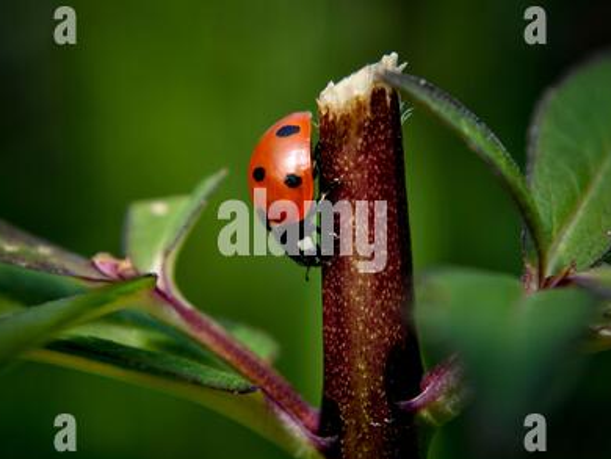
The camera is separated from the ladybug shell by eight centimetres.
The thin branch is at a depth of seven centimetres.
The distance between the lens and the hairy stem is six centimetres.
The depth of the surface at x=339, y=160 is six centimetres.
